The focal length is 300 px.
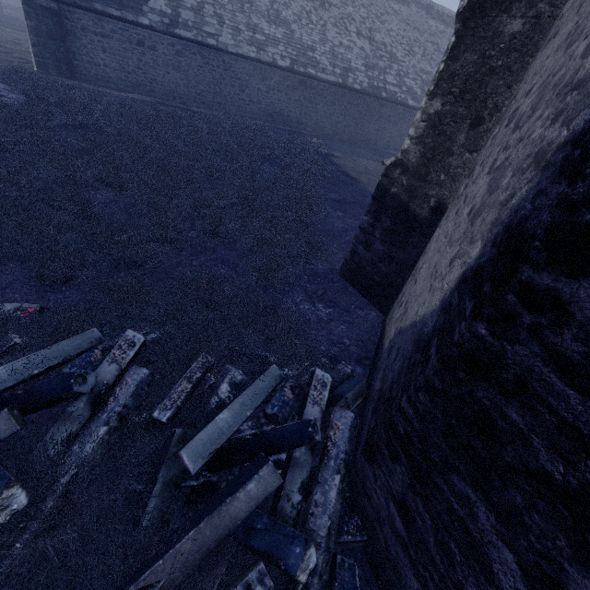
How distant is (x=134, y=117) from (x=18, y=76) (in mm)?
4726

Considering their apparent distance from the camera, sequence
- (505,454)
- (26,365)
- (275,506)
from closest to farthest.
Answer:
(505,454) < (275,506) < (26,365)

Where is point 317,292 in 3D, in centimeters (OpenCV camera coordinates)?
(41, -4, 530)

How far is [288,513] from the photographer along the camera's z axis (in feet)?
7.70

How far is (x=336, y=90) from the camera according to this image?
17781 mm

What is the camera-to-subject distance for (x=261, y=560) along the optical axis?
1.82m

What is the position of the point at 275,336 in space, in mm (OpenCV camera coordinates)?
(-247, 511, 3672)

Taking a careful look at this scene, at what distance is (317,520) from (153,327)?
257cm

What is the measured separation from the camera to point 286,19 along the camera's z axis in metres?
16.6

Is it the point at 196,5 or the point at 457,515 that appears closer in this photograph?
the point at 457,515

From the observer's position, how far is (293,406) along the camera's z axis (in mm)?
3002

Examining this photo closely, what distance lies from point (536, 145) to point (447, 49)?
9.28ft

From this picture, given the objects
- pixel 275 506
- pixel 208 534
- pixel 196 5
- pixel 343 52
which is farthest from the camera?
pixel 343 52

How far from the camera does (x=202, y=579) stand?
6.54 ft

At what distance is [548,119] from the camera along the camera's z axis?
1.82 metres

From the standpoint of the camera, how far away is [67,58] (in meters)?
13.6

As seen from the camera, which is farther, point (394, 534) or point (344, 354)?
point (344, 354)

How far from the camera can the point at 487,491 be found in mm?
1495

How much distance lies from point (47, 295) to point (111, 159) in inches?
170

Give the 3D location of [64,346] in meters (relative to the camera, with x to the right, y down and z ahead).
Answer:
(-2.25, 0.50, 2.88)

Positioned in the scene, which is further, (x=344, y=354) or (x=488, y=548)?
(x=344, y=354)

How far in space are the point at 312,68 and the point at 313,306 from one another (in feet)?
58.1

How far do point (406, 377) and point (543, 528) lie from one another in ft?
3.53
